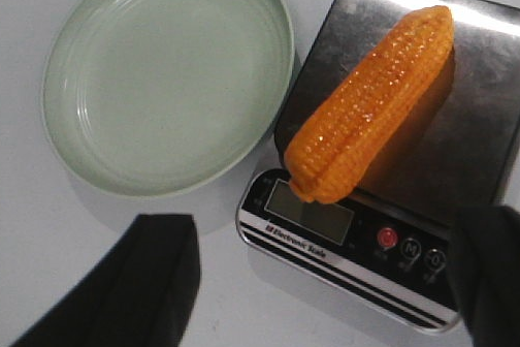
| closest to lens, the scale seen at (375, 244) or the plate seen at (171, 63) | The scale |
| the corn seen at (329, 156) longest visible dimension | 13.4 centimeters |
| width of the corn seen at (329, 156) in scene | 3.9 centimeters |
